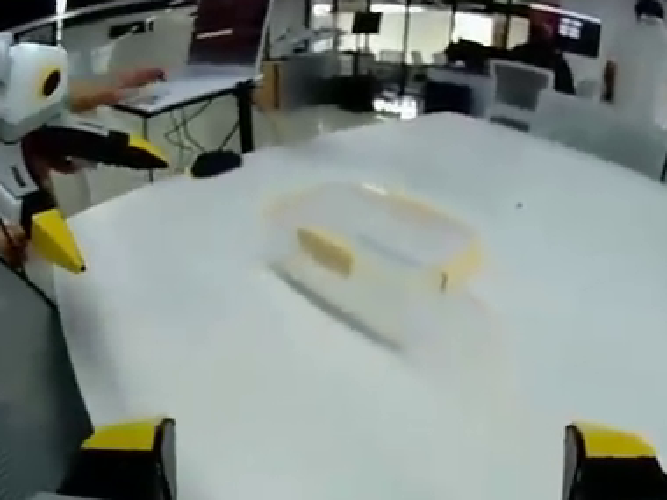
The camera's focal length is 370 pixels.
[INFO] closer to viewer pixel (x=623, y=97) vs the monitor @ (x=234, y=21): The monitor @ (x=234, y=21).
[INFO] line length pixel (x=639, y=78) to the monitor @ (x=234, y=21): 2.330 metres.
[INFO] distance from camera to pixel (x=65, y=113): 0.252 metres.
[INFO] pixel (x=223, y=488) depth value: 0.182 metres.
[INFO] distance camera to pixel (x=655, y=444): 0.169 metres.
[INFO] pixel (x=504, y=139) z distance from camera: 0.887 metres.
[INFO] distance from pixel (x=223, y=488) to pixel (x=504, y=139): 0.980 metres.
